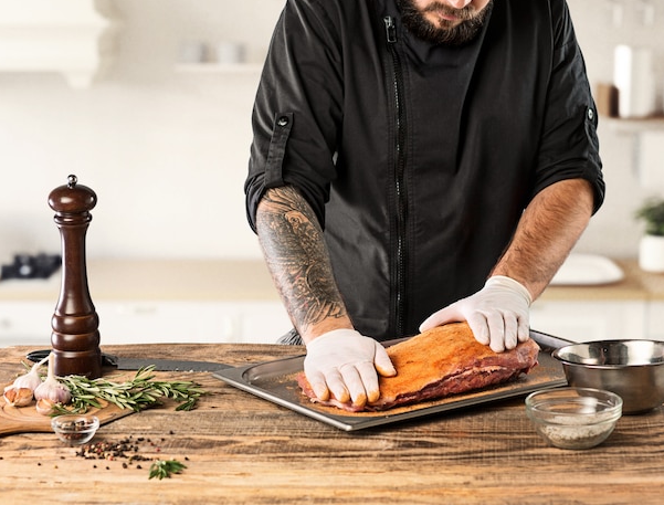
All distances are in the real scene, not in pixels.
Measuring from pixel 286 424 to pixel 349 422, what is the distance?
4.2 inches

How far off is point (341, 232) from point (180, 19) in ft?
7.52

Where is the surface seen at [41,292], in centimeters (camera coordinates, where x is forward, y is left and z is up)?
(381, 112, -15)

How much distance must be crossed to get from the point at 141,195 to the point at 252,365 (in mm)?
2738

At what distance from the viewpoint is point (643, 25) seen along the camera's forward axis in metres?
4.24

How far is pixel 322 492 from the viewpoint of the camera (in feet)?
4.18

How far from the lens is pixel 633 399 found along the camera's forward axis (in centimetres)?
152

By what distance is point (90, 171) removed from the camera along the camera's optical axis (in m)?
4.40

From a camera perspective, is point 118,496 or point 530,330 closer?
point 118,496

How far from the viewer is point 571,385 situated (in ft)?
5.19

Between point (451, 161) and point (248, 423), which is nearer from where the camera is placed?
point (248, 423)

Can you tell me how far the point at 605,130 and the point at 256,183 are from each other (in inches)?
102

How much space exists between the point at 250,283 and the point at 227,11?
123 cm

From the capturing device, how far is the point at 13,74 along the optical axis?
439 cm

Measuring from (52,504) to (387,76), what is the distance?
128 centimetres

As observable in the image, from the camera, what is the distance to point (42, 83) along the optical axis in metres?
4.38

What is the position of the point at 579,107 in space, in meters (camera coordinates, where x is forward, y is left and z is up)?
(2.32, -0.58, 0.34)

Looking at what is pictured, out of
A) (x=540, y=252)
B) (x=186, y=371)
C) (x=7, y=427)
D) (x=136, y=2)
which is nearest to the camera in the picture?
(x=7, y=427)

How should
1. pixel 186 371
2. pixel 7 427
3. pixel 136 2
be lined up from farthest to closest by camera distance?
1. pixel 136 2
2. pixel 186 371
3. pixel 7 427

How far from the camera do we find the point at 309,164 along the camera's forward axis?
83.5 inches

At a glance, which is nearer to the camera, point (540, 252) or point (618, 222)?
point (540, 252)

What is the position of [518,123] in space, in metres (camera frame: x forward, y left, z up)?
(2.29, -0.43, 0.30)

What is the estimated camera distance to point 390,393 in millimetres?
1541
